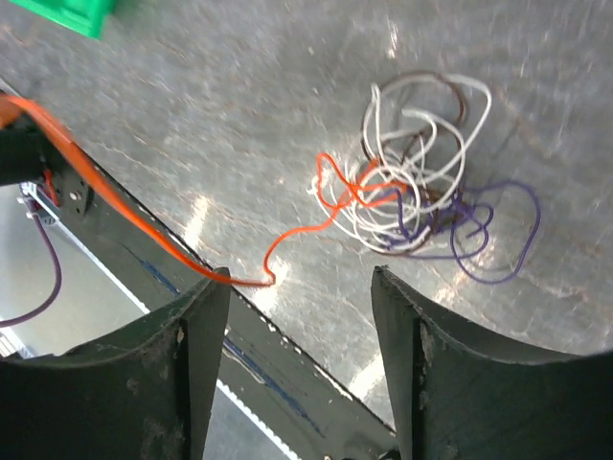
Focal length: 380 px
Query: how far in front of the tool tip is the green plastic bin near (81, 16), along the approach
Result: 9.7 in
Query: Lateral offset, tool tip to the green plastic bin near (81, 16)?
Result: left: 6.9 in
